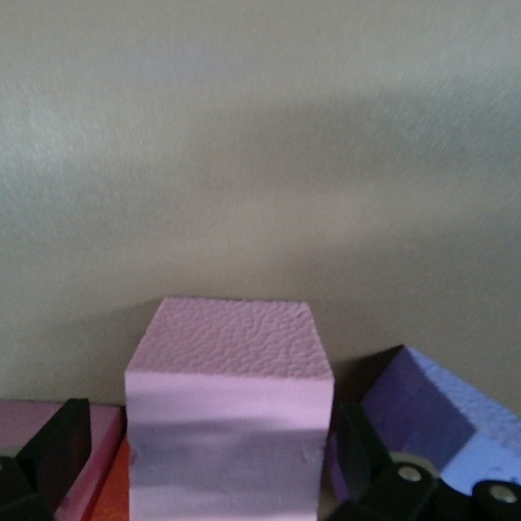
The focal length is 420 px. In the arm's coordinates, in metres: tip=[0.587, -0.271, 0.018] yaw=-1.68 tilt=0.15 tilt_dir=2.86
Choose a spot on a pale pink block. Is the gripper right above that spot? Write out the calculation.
Pale pink block: pixel (228, 418)
Spot straight below the gripper: (214, 424)
Offset right in the picture ≈ 0.008 m
Offset up in the picture ≈ 0.028 m
Picture right, in the arm's axes = (cos(yaw), sin(yaw)) = (cos(-1.68), sin(-1.68)) = (-0.109, -0.994)
Picture up, in the arm's axes = (-sin(yaw), cos(yaw)) = (0.994, -0.109)
Move = offset right × picture right + offset up × picture up = 0.008 × (-0.109, -0.994) + 0.028 × (0.994, -0.109) = (0.027, -0.011) m
New position = tip + move = (0.587, -0.271) + (0.027, -0.011) = (0.614, -0.282) m
Length of the move = √(0.027² + (-0.011)²) = 0.029 m
Lined up (within 0.02 m)? 0.029 ≥ 0.02, so no
